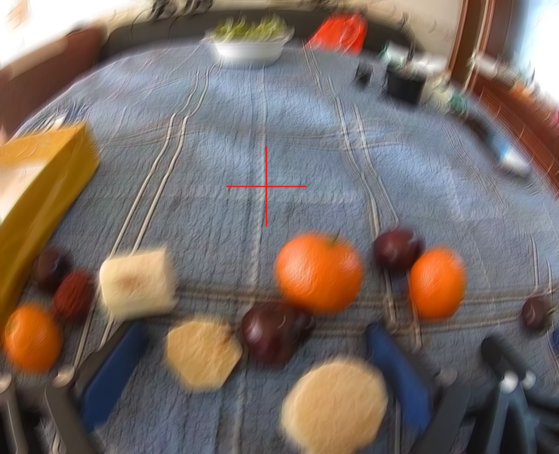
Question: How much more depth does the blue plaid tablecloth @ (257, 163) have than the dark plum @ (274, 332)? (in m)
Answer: About 0.088 meters.

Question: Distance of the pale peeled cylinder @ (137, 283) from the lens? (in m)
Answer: About 0.089 meters.

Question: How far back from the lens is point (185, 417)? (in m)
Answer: About 0.079 meters.

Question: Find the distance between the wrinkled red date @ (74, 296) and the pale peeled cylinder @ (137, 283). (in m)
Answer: About 0.044 meters.

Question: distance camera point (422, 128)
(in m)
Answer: About 0.250 meters.

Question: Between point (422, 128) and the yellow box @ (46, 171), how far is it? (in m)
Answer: About 0.354 meters.

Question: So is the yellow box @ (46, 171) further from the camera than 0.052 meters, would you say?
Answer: Yes.

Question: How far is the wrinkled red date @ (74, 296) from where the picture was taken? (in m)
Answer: About 0.093 meters.

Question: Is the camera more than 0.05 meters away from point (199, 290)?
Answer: Yes.

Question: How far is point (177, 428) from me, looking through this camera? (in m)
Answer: About 0.075 meters.

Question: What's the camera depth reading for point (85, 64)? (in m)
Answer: About 0.975 meters.

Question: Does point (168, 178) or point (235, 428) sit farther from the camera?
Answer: Point (168, 178).

